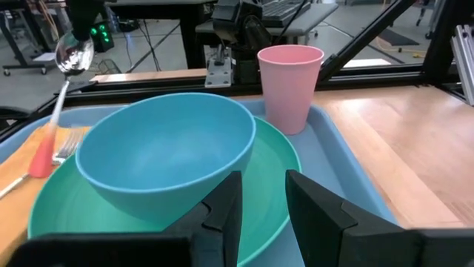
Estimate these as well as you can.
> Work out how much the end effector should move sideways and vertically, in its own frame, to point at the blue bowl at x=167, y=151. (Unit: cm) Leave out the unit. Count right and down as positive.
-9.2, 5.3
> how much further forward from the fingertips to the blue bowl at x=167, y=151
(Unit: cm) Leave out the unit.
15.2
